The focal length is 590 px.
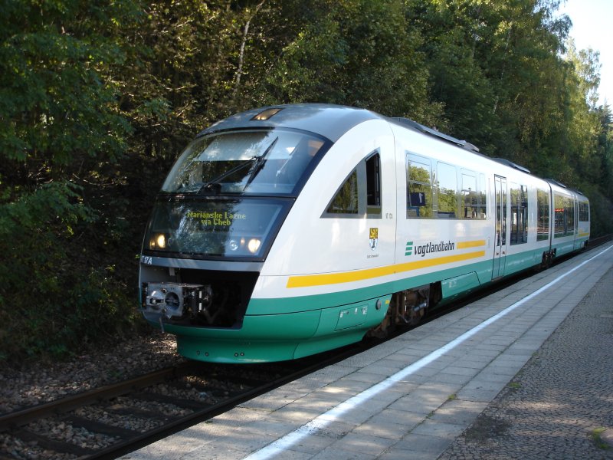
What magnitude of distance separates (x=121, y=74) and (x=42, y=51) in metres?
3.72

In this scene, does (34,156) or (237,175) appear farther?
(34,156)

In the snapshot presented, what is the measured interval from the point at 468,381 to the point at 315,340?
179cm

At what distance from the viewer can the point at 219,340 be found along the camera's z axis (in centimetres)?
647

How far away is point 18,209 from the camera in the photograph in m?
6.77

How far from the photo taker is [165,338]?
9164 millimetres

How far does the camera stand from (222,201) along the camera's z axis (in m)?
6.68

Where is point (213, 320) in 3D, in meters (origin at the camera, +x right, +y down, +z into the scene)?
(-1.04, 1.01, 6.63)

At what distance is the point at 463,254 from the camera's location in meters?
11.1

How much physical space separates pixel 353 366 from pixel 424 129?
16.0ft

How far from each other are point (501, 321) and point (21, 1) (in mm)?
7907

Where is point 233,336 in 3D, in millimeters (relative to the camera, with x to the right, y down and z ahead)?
(-770, 1124, 6246)

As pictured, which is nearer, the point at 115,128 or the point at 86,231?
the point at 115,128

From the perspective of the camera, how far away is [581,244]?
31047mm

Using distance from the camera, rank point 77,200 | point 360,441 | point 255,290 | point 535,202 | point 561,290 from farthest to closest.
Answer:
point 535,202 > point 561,290 > point 77,200 > point 255,290 > point 360,441

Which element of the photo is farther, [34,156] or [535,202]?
[535,202]

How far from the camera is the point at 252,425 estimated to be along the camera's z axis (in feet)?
15.1

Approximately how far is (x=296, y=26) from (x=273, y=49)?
725 mm

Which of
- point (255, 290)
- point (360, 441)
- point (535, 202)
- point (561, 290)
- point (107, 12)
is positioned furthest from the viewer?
point (535, 202)

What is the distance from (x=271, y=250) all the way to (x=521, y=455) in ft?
10.2

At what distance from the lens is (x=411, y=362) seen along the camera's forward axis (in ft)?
21.9

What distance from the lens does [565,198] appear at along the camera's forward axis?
80.3 feet

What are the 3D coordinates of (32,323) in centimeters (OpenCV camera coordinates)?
(-368, 126, 799)
